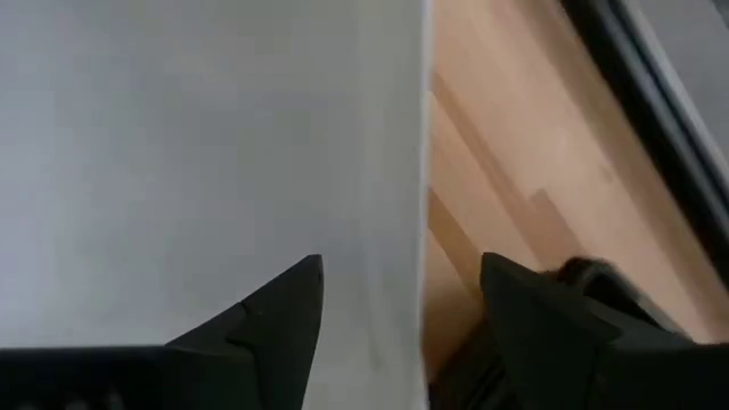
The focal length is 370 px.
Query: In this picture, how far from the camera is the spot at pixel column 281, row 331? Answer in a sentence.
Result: The picture puts the spot at pixel column 281, row 331 at a depth of 68 mm.
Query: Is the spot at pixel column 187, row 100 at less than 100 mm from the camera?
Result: No
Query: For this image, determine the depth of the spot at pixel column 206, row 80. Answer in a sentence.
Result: From where the picture was taken, the spot at pixel column 206, row 80 is about 189 mm away.
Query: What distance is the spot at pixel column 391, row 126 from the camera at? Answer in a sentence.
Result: The depth of the spot at pixel column 391, row 126 is 205 mm.
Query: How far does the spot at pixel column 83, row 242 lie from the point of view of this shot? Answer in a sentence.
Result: The spot at pixel column 83, row 242 is at a depth of 180 mm.
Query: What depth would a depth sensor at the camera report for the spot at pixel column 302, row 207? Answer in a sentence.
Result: The estimated depth of the spot at pixel column 302, row 207 from the camera is 197 mm.
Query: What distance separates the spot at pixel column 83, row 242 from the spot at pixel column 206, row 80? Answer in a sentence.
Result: The direct distance between the spot at pixel column 83, row 242 and the spot at pixel column 206, row 80 works out to 101 mm.
